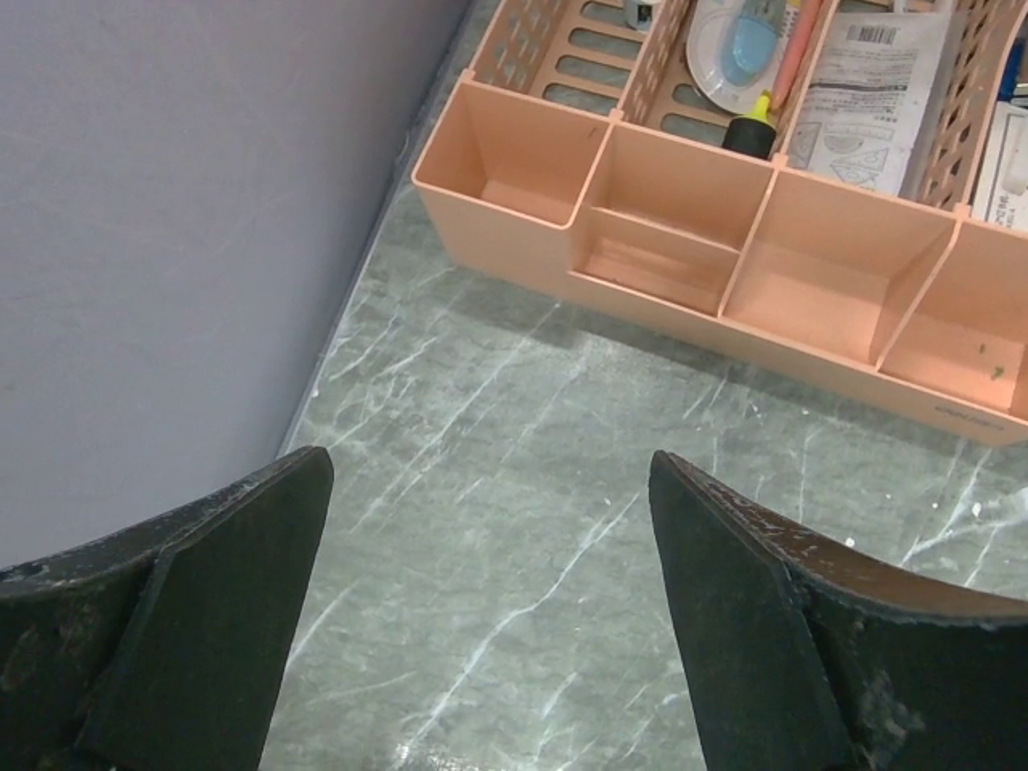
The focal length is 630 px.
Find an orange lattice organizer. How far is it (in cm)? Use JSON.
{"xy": [887, 301], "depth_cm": 31.7}
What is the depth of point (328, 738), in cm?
32.8
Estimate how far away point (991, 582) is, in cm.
31.1
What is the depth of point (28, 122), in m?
0.20
